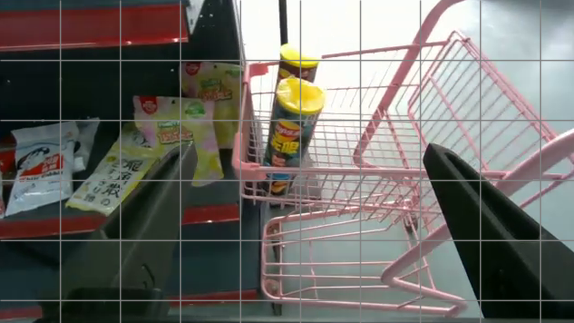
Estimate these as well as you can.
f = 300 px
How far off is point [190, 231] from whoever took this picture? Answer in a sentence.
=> Point [190, 231] lies at roughly 105.4 cm from the camera.
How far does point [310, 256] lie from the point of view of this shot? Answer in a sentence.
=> Point [310, 256] appears at a camera distance of 113.3 cm.
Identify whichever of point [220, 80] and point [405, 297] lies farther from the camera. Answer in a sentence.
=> Measured from the camera, the farther of point [220, 80] and point [405, 297] is point [405, 297].
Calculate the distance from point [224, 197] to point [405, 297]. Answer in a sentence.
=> The Euclidean distance from point [224, 197] to point [405, 297] measures 77.8 cm.
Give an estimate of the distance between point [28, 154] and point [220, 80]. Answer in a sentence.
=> distance from point [28, 154] to point [220, 80] is roughly 49.1 cm
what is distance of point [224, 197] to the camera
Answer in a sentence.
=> The camera is separated from point [224, 197] by 67.3 cm.
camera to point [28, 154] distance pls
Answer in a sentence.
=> Point [28, 154] is at a depth of 70.3 cm.
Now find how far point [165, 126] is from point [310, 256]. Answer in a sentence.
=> A string stretched from point [310, 256] to point [165, 126] would measure 75.9 cm.
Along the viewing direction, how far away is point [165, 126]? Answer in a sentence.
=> Point [165, 126] sits 61.0 cm from the camera.
